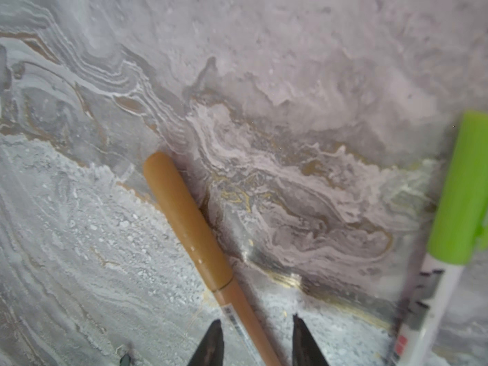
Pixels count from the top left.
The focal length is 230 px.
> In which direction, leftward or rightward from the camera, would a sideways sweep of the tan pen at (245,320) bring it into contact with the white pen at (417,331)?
Rightward.
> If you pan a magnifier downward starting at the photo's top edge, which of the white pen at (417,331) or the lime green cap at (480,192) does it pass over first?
The lime green cap.
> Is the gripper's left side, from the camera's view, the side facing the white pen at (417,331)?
No.
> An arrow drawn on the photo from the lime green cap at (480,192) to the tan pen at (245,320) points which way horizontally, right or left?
Left.
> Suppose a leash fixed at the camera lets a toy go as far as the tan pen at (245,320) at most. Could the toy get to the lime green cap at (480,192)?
Yes.
